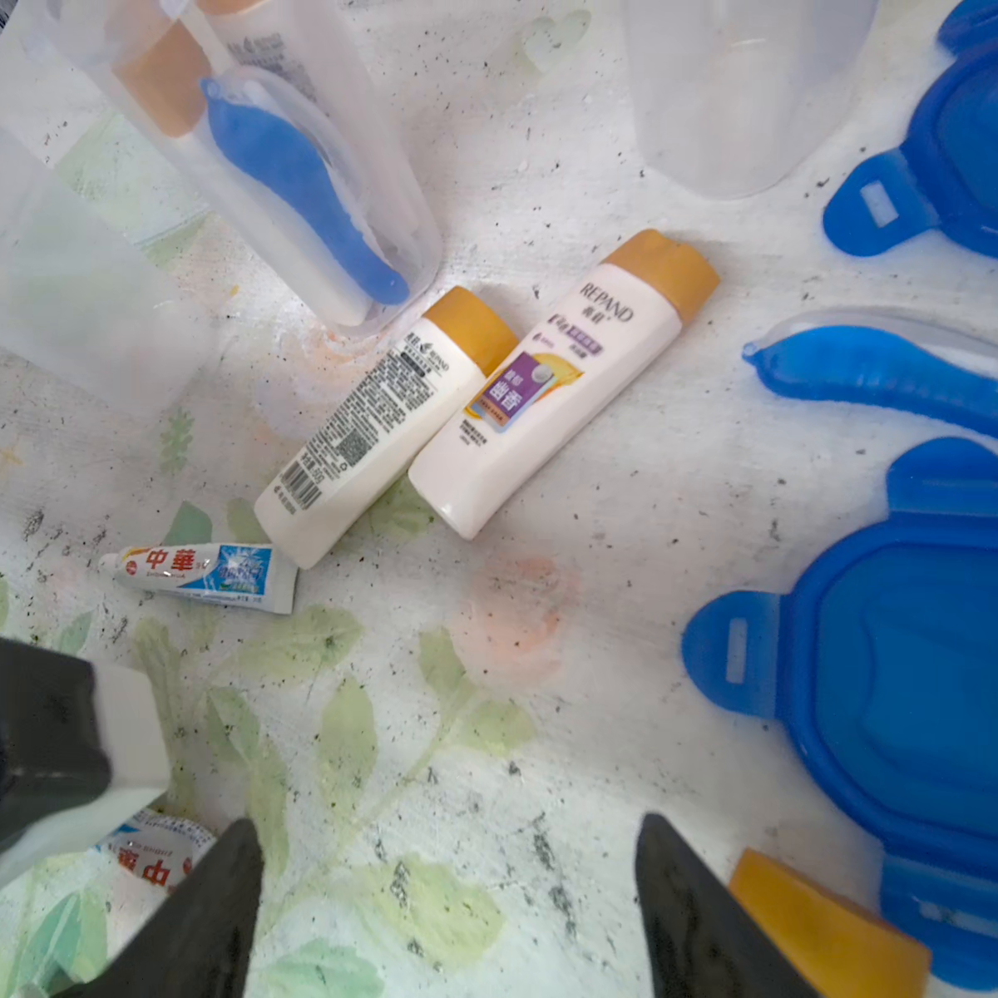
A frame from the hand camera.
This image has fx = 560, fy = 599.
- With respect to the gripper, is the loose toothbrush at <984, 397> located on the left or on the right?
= right
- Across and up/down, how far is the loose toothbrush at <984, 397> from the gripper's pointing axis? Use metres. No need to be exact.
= 0.15 right, 0.05 up
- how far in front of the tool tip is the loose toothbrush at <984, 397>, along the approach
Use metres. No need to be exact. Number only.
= 0.09
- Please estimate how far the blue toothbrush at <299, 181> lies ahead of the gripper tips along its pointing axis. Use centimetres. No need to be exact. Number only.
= 15
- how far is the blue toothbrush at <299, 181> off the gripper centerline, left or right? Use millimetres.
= 51 left
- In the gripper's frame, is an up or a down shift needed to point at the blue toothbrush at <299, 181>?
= up
